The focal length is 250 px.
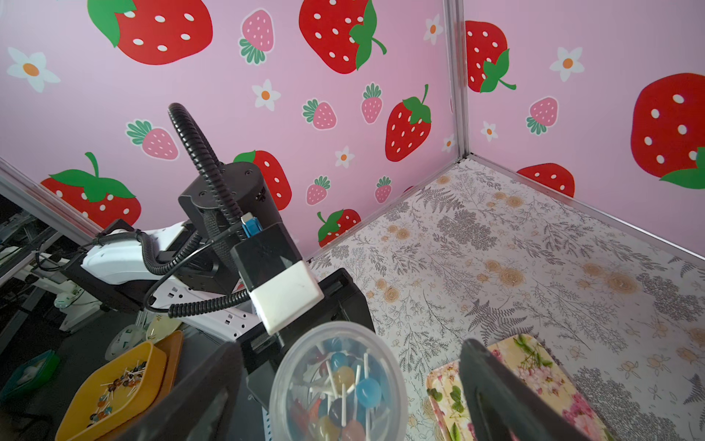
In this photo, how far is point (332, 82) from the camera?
627mm

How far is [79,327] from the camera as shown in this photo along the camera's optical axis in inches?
40.21

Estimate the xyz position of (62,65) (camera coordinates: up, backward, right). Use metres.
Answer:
(0.250, -0.437, -0.507)

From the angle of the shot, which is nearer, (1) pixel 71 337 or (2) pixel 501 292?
(2) pixel 501 292

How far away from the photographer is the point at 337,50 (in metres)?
0.595

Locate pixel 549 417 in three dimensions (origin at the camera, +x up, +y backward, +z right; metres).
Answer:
(-0.046, -0.060, 0.049)

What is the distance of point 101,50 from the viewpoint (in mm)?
446

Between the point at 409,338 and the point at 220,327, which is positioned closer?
the point at 220,327

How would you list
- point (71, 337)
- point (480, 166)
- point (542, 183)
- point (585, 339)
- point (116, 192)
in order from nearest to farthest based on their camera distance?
1. point (585, 339)
2. point (116, 192)
3. point (542, 183)
4. point (480, 166)
5. point (71, 337)

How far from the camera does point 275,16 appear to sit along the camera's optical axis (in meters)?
0.519

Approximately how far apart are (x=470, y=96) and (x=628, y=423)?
2.438 feet

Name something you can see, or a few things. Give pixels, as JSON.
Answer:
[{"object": "jar", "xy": [337, 382]}]

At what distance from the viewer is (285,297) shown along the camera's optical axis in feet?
0.434

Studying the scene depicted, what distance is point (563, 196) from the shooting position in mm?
628

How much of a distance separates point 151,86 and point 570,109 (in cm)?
88.3

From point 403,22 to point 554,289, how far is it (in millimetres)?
667

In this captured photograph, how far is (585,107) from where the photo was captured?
0.509 meters

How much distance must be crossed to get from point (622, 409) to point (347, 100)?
74.7cm
